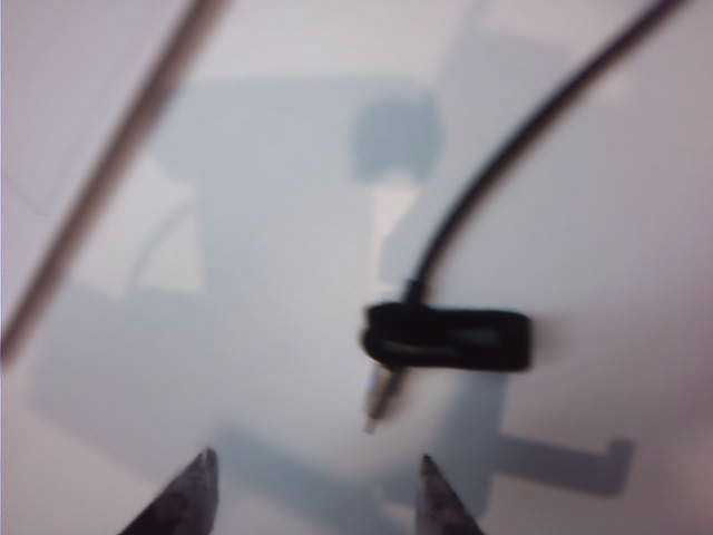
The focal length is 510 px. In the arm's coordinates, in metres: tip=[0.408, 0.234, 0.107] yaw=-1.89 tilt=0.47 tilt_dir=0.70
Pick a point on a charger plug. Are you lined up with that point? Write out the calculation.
Charger plug: at (380, 402)
Where the gripper would land: (407, 349)
Gap right in the image: about -0.011 m
Gap up in the image: about -0.025 m
Image right, in the arm's axes = (cos(yaw), sin(yaw)) = (cos(-1.89), sin(-1.89)) = (-0.314, -0.949)
Image up, in the arm's axes = (-sin(yaw), cos(yaw)) = (0.949, -0.314)
Move = gap right * image right + gap up * image up = -0.011 * (-0.314, -0.949) + (-0.025) * (0.949, -0.314) = (-0.020, 0.018) m
Target = tip + move = (0.408, 0.234) + (-0.020, 0.018) = (0.388, 0.252) m
Distance to move = sqrt((-0.020)^2 + 0.018^2) = 0.027 m
Lined up (within 0.02 m)? 0.027 >= 0.02, so no
